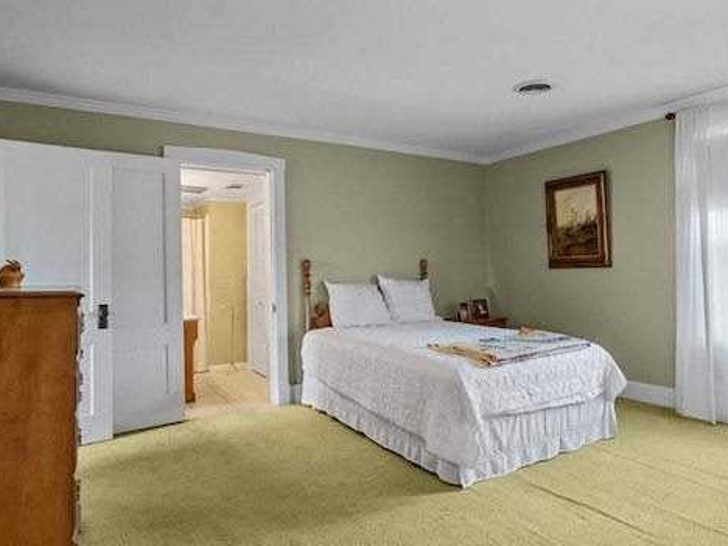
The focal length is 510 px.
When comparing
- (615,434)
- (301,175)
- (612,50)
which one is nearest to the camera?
(612,50)

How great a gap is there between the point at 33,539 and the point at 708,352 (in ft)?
14.3

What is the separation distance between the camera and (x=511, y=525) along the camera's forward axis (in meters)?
2.48

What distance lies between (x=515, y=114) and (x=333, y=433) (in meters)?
3.08

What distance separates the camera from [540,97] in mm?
3929

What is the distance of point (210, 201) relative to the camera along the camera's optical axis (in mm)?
6552

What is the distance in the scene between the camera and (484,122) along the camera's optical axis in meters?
4.61

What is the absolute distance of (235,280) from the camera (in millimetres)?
6716

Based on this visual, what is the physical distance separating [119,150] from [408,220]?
9.37 feet

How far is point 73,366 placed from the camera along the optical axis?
158cm

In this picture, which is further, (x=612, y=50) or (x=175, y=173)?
(x=175, y=173)

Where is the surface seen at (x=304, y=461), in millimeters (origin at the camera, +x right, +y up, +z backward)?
(-390, -1221, -3337)

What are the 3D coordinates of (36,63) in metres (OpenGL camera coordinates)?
(-2.05, 1.32, -3.14)

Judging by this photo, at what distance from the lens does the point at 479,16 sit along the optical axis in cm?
262

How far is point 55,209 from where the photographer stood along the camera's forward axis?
3.57 metres

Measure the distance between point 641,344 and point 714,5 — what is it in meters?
2.88

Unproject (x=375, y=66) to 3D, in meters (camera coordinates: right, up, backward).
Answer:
(0.08, 1.36, -3.27)

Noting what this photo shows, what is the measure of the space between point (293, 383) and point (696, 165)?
3.85 metres

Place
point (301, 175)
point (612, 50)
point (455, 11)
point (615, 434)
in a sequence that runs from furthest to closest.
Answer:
point (301, 175) > point (615, 434) > point (612, 50) > point (455, 11)

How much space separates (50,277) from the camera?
11.6 ft

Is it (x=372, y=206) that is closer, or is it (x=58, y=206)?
(x=58, y=206)

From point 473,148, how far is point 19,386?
4.99 metres

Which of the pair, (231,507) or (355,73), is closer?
(231,507)
